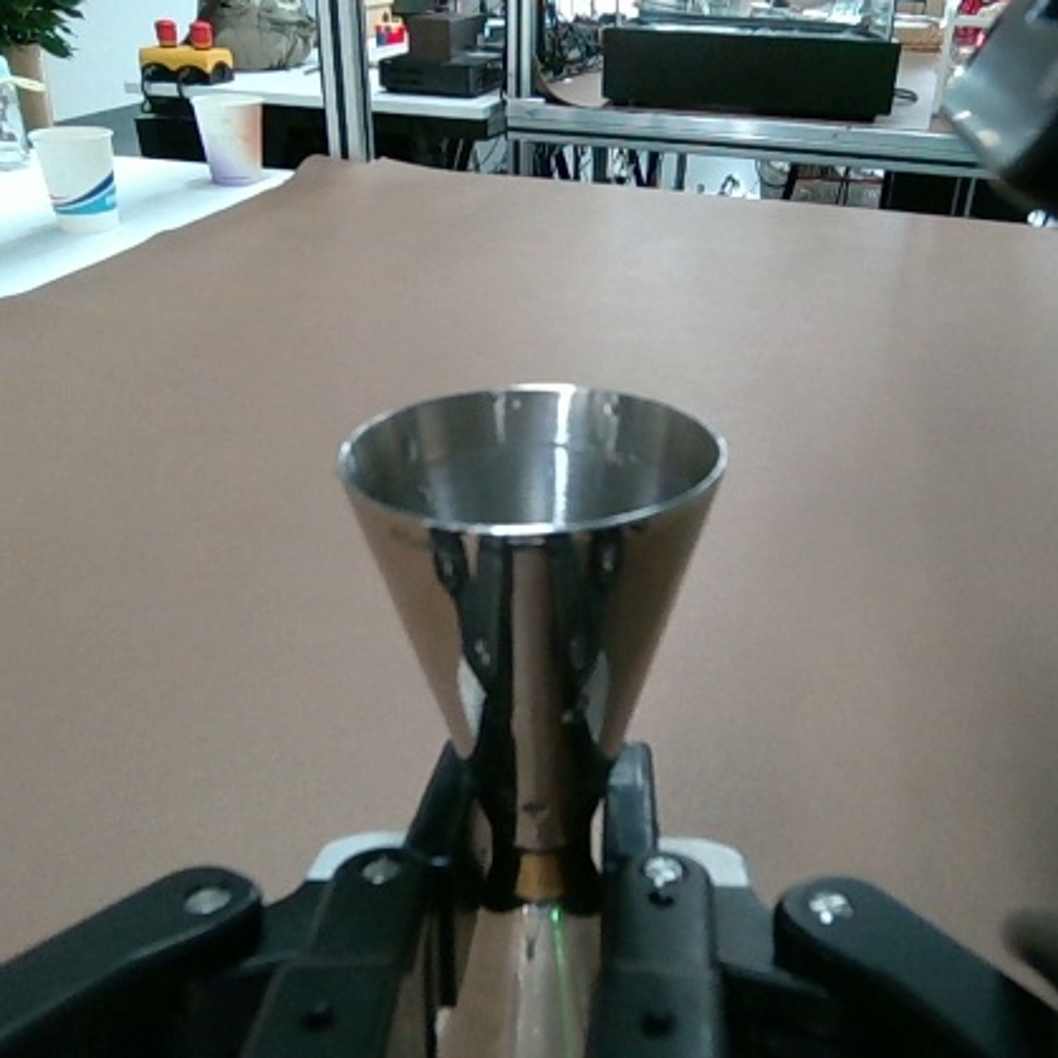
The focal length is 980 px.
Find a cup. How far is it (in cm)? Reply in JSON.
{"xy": [74, 155], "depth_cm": 87.5}
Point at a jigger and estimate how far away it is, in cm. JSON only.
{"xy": [566, 475], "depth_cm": 13.3}
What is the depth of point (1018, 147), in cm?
13.9
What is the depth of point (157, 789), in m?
0.31
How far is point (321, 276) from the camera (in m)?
0.77
